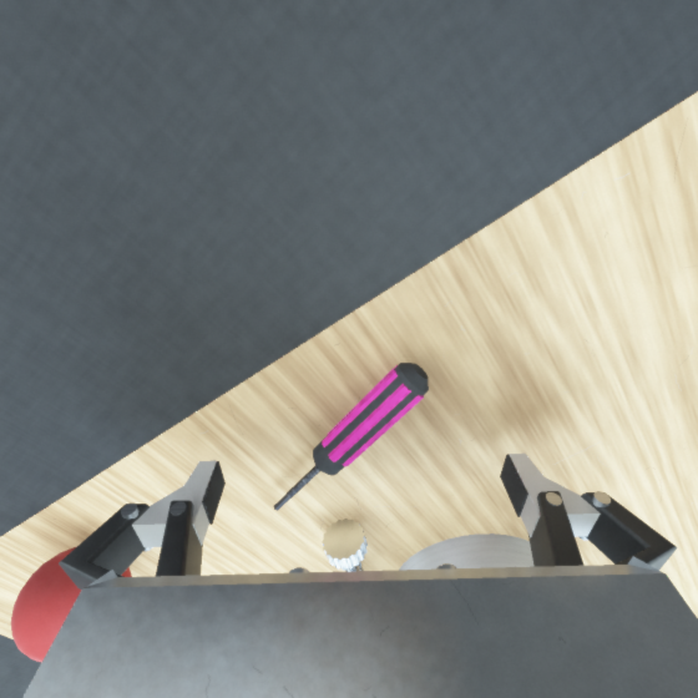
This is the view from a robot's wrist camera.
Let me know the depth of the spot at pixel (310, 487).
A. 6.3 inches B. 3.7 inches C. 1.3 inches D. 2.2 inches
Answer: A.
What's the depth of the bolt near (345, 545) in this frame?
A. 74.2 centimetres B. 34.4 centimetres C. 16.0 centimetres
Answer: C.
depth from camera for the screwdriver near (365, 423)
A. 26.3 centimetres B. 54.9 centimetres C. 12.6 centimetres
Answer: C.
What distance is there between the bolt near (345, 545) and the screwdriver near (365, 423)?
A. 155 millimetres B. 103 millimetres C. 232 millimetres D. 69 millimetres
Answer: D.
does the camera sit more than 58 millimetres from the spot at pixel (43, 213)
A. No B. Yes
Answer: B.
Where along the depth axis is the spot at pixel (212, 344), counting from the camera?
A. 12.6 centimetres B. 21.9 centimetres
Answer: A.
